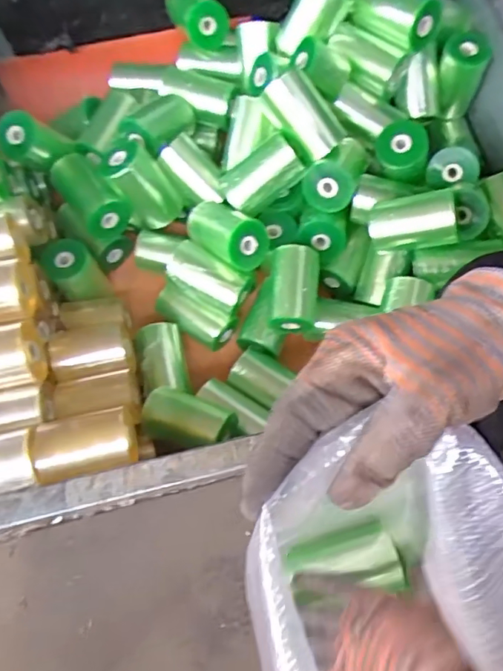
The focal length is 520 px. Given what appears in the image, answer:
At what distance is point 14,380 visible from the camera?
22.50 inches

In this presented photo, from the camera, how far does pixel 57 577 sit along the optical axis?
64.7cm

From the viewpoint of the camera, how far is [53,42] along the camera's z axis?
35.86 inches

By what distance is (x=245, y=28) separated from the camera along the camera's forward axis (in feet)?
2.624

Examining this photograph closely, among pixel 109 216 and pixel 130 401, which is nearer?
pixel 130 401

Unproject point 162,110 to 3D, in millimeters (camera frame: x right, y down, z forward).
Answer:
(-128, -327, 790)

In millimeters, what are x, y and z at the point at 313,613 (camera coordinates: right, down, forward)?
(50, 224, 399)

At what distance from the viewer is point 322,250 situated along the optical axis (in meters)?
0.718

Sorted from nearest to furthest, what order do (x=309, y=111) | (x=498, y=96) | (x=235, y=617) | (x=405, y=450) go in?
1. (x=405, y=450)
2. (x=235, y=617)
3. (x=309, y=111)
4. (x=498, y=96)

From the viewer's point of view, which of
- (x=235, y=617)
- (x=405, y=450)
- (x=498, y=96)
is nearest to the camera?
(x=405, y=450)

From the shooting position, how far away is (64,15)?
87.1 centimetres

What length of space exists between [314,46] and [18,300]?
50.3 cm

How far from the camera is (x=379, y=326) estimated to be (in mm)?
210

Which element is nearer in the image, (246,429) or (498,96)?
(246,429)

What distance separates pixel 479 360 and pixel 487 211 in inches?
21.57

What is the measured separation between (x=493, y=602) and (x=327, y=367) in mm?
134

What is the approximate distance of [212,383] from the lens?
69.3cm

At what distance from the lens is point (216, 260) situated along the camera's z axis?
0.709m

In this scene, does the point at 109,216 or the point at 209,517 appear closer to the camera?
the point at 209,517

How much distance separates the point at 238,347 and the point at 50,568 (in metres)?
0.378

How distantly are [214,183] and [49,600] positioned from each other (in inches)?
23.58

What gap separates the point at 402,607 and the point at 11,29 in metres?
0.985

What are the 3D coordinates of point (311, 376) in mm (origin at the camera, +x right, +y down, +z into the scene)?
(26, 18, 215)
